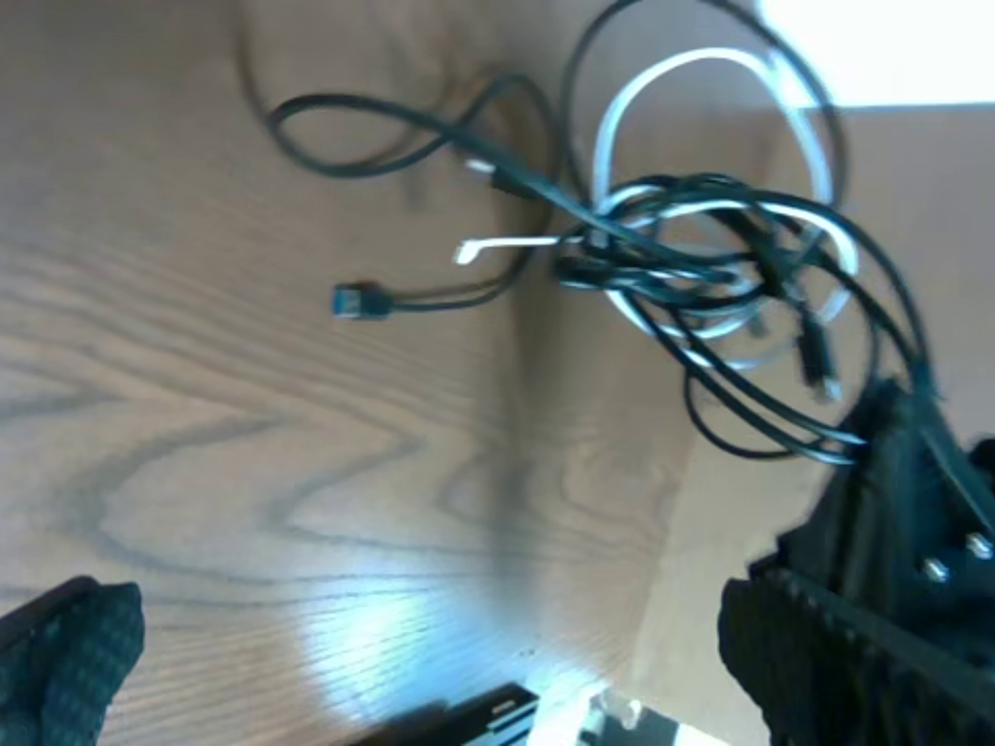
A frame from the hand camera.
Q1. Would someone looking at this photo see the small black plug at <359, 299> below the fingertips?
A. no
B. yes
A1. A.

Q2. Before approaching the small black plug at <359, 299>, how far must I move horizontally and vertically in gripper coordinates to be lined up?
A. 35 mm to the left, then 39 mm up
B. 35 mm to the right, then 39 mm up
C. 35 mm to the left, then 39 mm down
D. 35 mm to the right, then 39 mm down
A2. C.

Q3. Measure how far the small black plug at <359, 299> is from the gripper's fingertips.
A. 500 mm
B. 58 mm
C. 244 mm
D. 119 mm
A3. C.

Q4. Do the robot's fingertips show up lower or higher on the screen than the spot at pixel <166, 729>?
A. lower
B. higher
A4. B.

